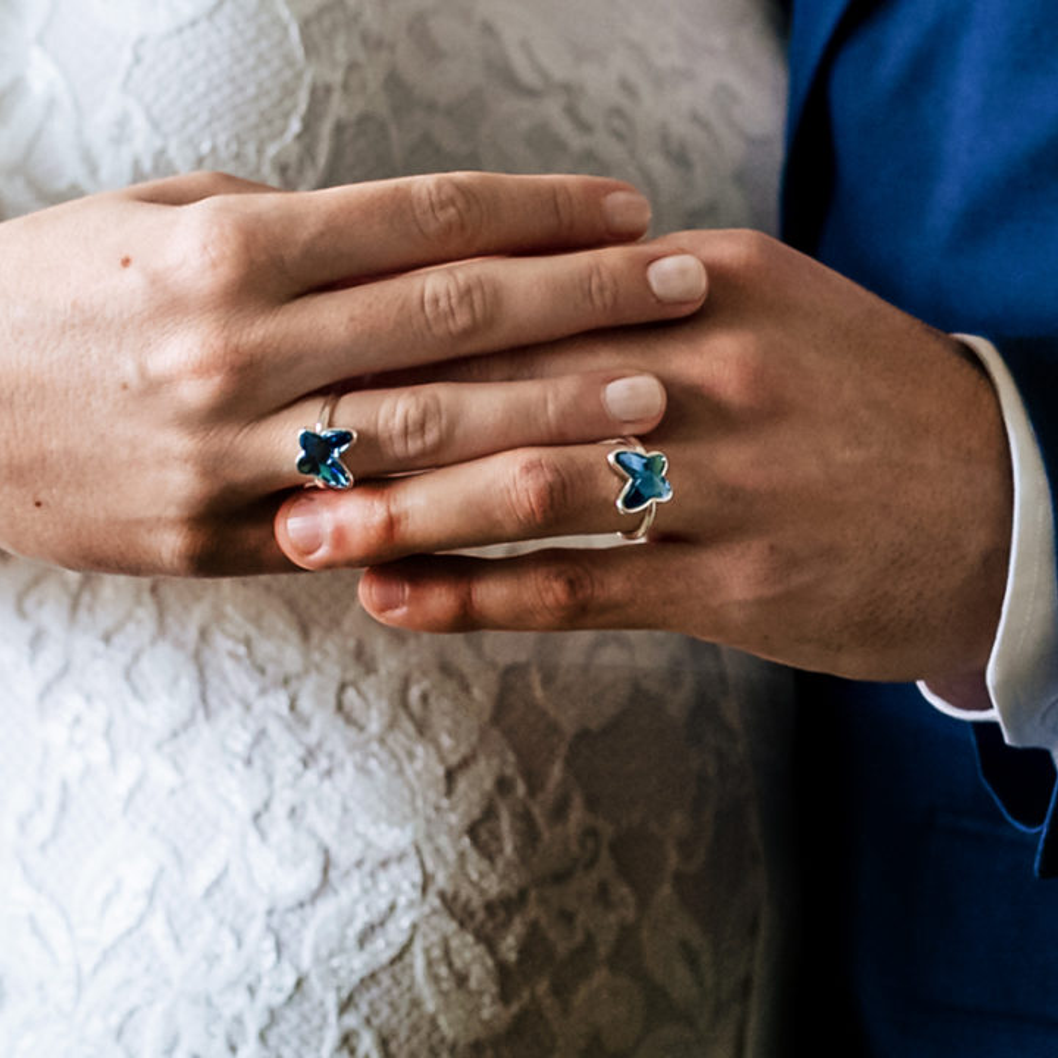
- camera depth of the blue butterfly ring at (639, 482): 31.9cm
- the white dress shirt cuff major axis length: 9.3cm
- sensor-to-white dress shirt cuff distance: 33.8cm
